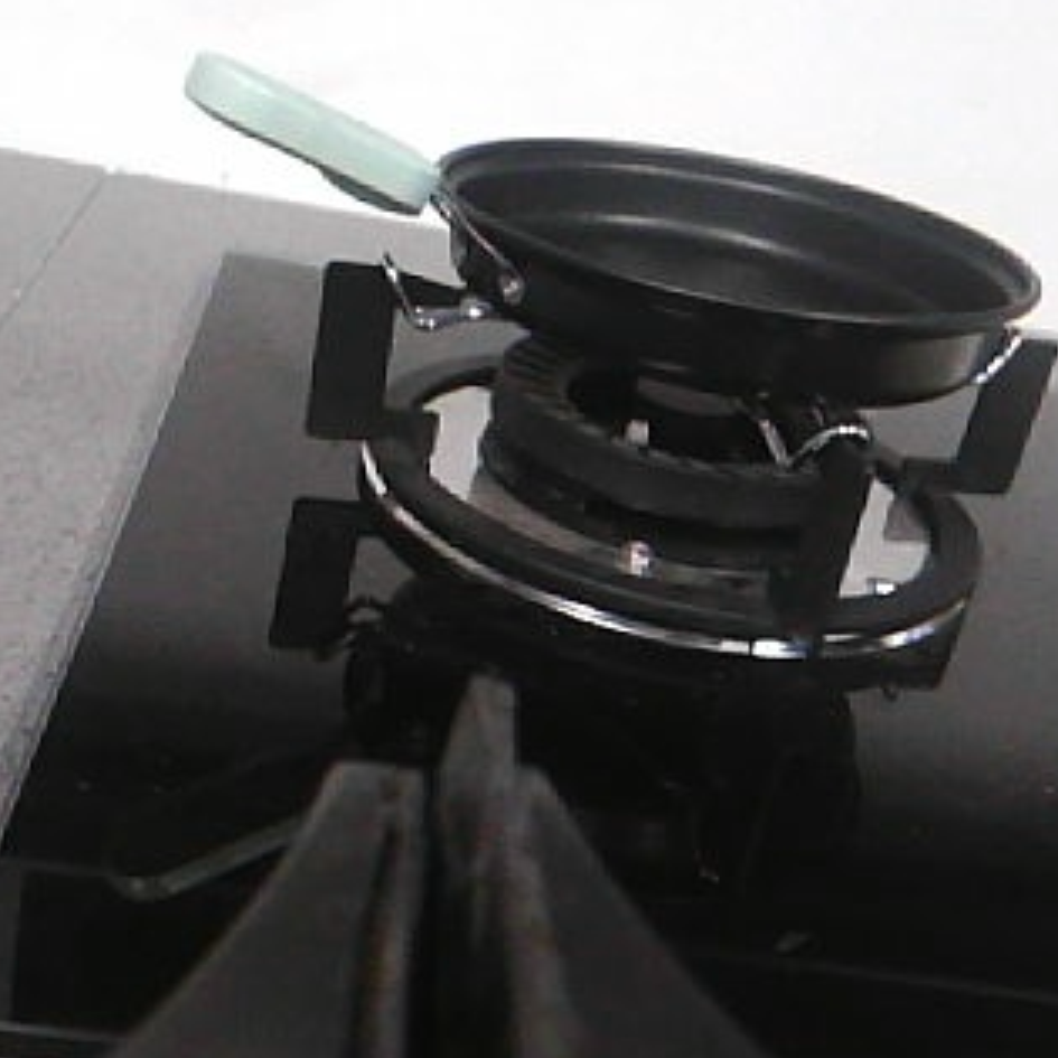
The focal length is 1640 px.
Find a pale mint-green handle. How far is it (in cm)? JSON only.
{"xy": [310, 132], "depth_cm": 36.2}
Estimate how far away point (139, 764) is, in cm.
32.9
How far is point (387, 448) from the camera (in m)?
0.453
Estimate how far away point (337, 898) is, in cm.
10.0
